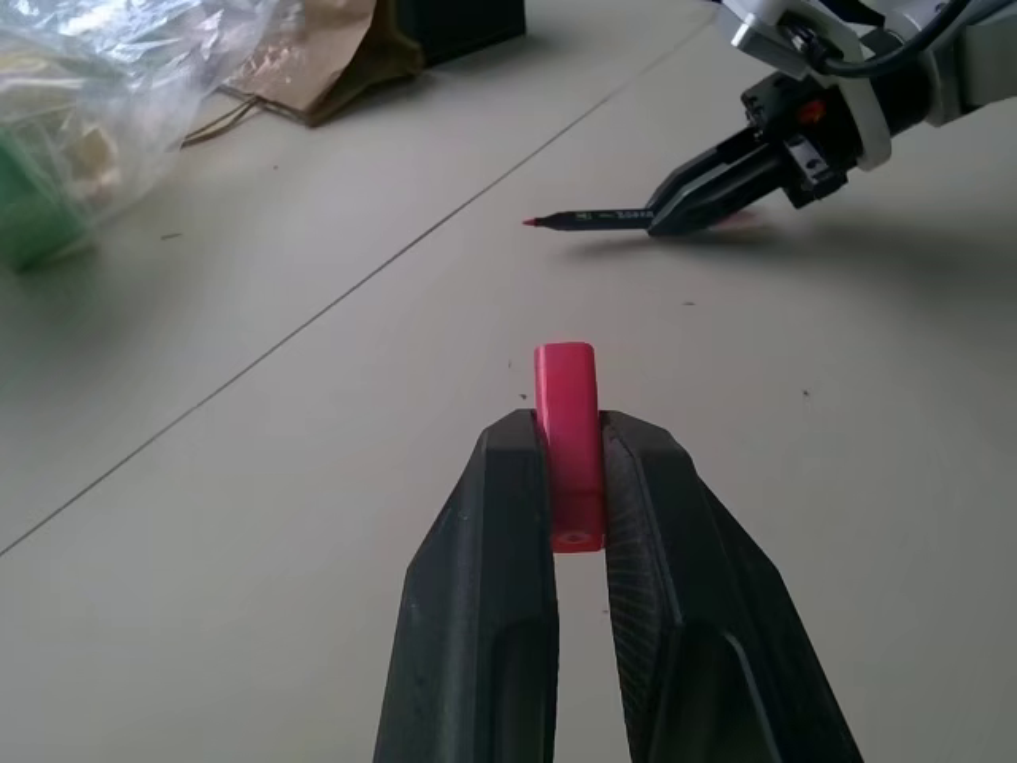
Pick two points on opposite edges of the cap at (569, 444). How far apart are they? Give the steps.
Real size: about 3.1 cm
Endpoints: (562, 344), (577, 552)
Size in pixels = sqrt((577 - 562)^2 + (552 - 344)^2) = 209 px
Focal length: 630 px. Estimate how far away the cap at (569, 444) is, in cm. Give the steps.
Depth = focal length * real size / size in pixels = 630 * 3.1 / 209 = 9.3 cm
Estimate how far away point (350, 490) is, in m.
0.223
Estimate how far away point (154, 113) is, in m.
0.368
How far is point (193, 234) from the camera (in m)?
0.334
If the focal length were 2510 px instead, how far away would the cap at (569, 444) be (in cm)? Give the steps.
Depth = focal length * real size / size in pixels = 2510 * 3.1 / 209 = 37.2 cm
